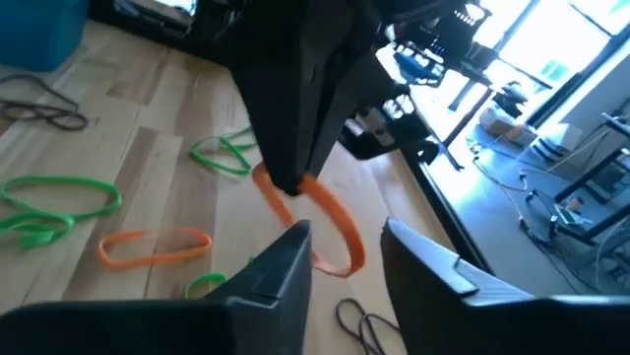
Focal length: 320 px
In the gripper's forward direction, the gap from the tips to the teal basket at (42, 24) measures 23.7cm.
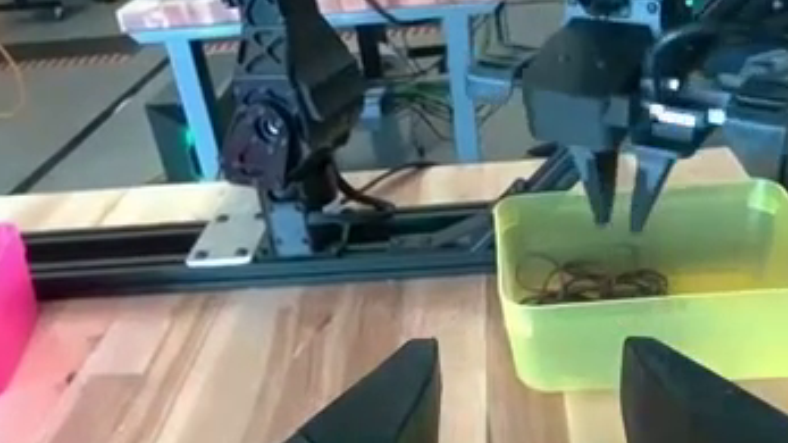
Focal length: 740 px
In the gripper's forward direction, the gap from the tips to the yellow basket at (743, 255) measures 37.3cm.
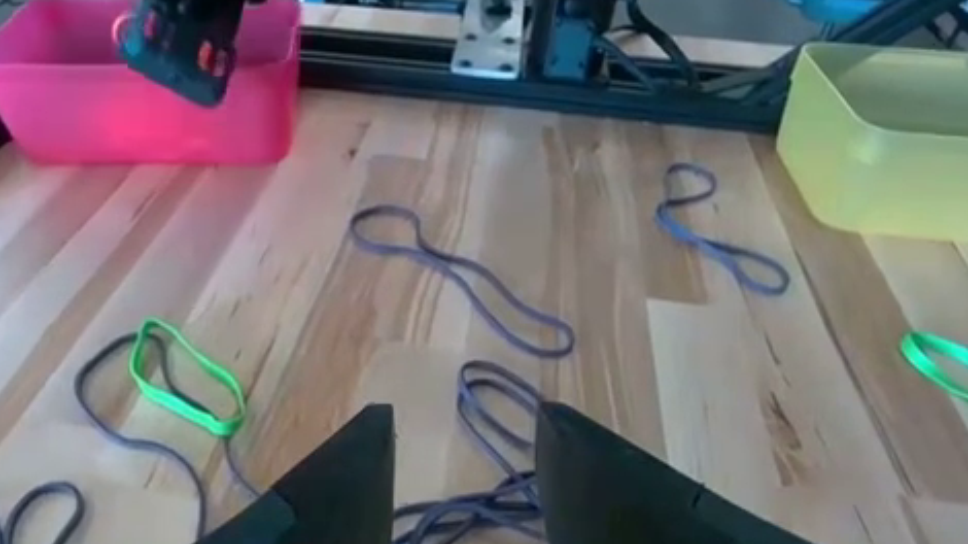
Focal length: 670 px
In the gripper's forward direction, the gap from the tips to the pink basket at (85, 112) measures 31.1cm.
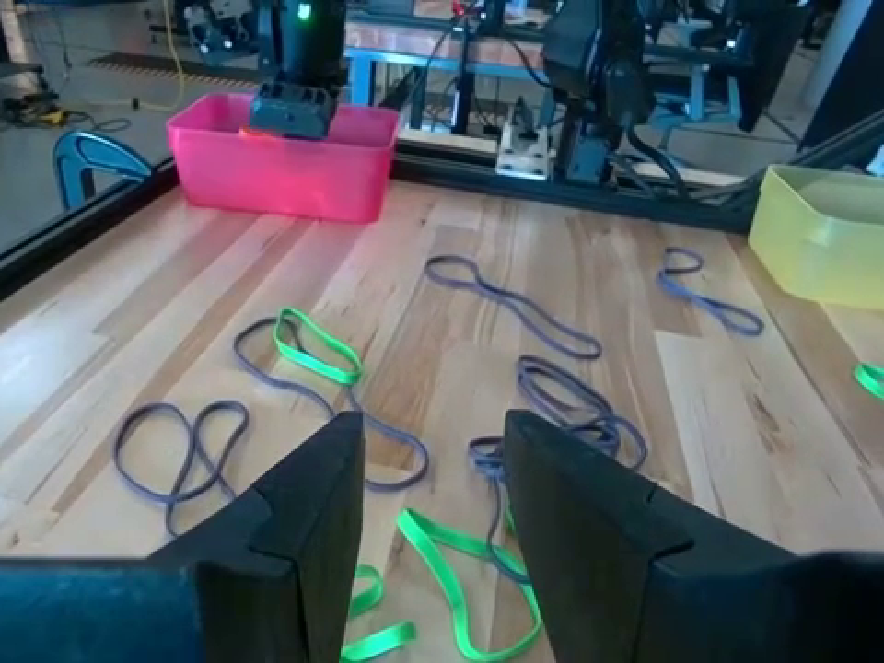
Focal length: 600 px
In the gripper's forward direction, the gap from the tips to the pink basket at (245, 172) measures 40.0cm.
